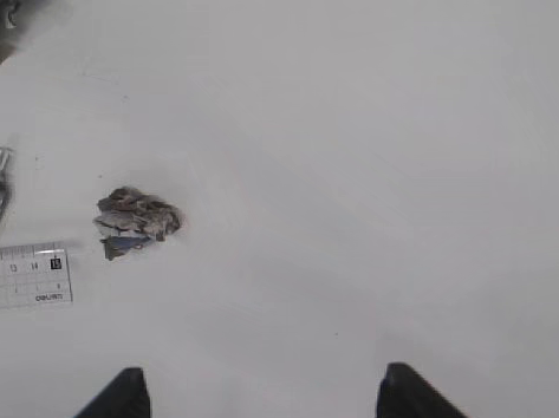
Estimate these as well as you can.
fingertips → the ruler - 194 mm
